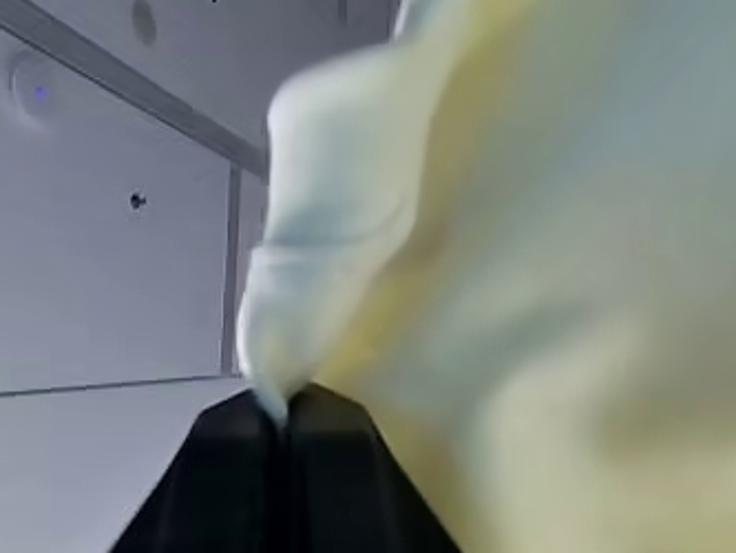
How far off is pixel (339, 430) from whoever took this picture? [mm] 74 mm from the camera.
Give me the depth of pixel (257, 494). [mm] About 64 mm.
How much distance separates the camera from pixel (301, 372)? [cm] 8.0 cm or so.
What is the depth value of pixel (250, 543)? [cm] Depth: 5.9 cm.
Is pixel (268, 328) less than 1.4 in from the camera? No.
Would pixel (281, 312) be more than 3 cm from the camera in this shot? Yes.
